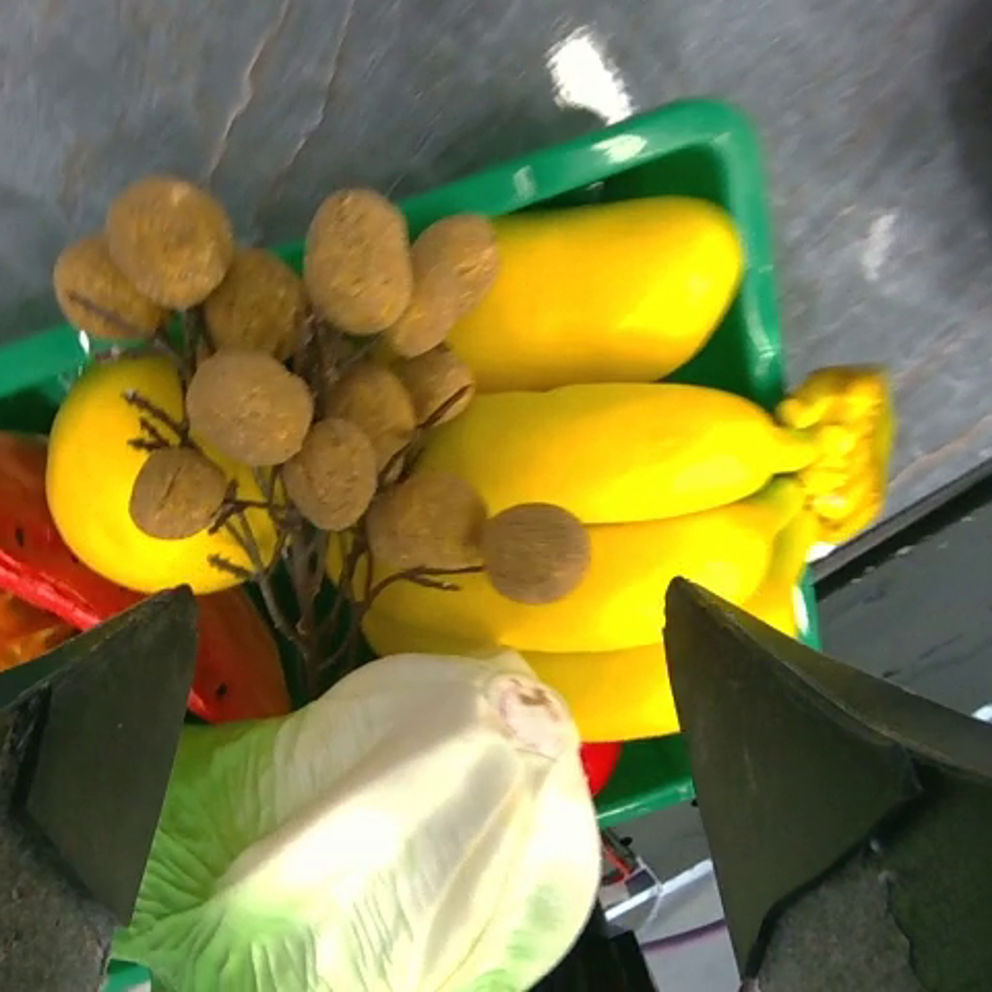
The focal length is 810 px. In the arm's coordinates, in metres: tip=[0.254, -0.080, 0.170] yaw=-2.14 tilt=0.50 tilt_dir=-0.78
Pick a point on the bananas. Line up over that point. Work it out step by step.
Bananas: pixel (612, 443)
Spot straight below the gripper: (409, 508)
Error right in the image ≈ 0.052 m
Error up in the image ≈ 0.010 m
Image right, in the arm's axes = (cos(yaw), sin(yaw)) = (cos(-2.14), sin(-2.14)) = (-0.539, -0.842)
Image up, in the arm's axes = (-sin(yaw), cos(yaw)) = (0.842, -0.539)
Move = error right · image right + error up · image up = 0.052 · (-0.539, -0.842) + 0.010 · (0.842, -0.539) = (-0.020, -0.049) m
Goal = tip + move = (0.254, -0.080) + (-0.020, -0.049) = (0.234, -0.129) m
Distance to move = √((-0.020)² + (-0.049)²) = 0.053 m
Already lined up (within 0.02 m)? 0.053 ≥ 0.02, so no
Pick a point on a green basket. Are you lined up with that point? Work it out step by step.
Green basket: pixel (672, 139)
Spot straight below the gripper: (409, 508)
Error right in the image ≈ 0.074 m
Error up in the image ≈ 0.081 m
Image right, in the arm's axes = (cos(yaw), sin(yaw)) = (cos(-2.14), sin(-2.14)) = (-0.539, -0.842)
Image up, in the arm's axes = (-sin(yaw), cos(yaw)) = (0.842, -0.539)
Move = error right · image right + error up · image up = 0.074 · (-0.539, -0.842) + 0.081 · (0.842, -0.539) = (0.028, -0.106) m
Goal = tip + move = (0.254, -0.080) + (0.028, -0.106) = (0.282, -0.186) m
Distance to move = √(0.028² + (-0.106)²) = 0.110 m
Lined up (within 0.02 m)? 0.110 ≥ 0.02, so no
